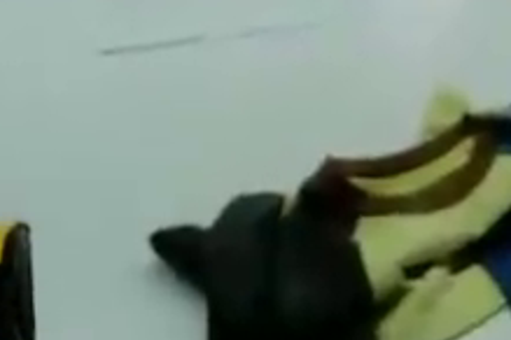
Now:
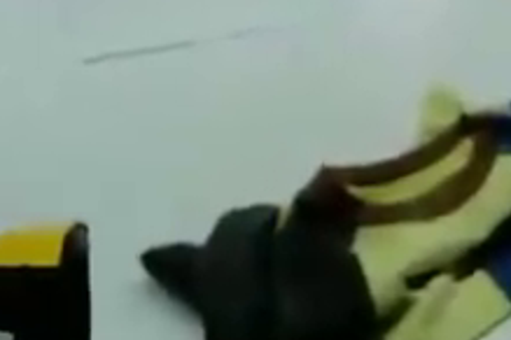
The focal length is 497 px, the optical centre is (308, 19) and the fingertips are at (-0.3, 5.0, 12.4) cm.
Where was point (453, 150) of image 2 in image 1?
[455, 147]
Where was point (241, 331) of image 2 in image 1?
[244, 313]
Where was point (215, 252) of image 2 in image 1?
[222, 236]
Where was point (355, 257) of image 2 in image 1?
[356, 245]
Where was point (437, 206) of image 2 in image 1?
[437, 200]
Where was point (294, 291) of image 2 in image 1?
[295, 277]
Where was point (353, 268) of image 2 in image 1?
[353, 256]
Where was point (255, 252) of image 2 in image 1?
[260, 238]
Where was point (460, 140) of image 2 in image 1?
[462, 139]
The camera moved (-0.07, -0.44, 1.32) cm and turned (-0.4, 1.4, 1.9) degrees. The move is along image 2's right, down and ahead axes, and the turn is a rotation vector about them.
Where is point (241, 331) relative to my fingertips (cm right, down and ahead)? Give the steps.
Same point in image 1: (244, 313)
Lens distortion: too large to triangulate
Estimated depth ≈ 19.3 cm
Right of the camera ≈ -3.1 cm
Down from the camera ≈ 14.3 cm
From the fingertips = (right, down, depth) - fingertips = (-3.1, 14.3, 19.3) - (-0.3, 5.0, 12.4) = (-2.8, 9.3, 6.9) cm
Between the fingers? no
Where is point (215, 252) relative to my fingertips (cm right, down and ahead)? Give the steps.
Same point in image 1: (222, 236)
Lens distortion: too large to triangulate
Estimated depth ≈ 24.6 cm
Right of the camera ≈ -5.1 cm
Down from the camera ≈ 12.8 cm
From the fingertips = (right, down, depth) - fingertips = (-5.1, 12.8, 24.6) - (-0.3, 5.0, 12.4) = (-4.8, 7.8, 12.2) cm
Between the fingers? no
